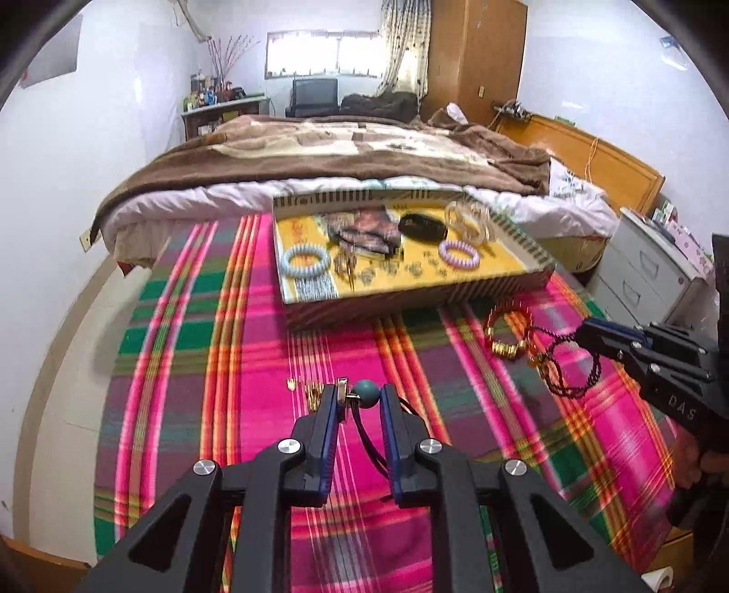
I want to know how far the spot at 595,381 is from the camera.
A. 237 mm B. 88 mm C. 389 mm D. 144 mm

D

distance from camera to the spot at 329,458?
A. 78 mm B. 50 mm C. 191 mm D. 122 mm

A

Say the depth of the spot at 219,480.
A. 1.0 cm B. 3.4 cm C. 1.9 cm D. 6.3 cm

D

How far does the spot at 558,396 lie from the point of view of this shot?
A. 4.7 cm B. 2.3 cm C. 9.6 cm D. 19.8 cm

D

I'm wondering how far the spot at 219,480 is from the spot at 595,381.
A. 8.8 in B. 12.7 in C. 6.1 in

A

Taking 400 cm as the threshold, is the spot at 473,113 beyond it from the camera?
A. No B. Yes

A

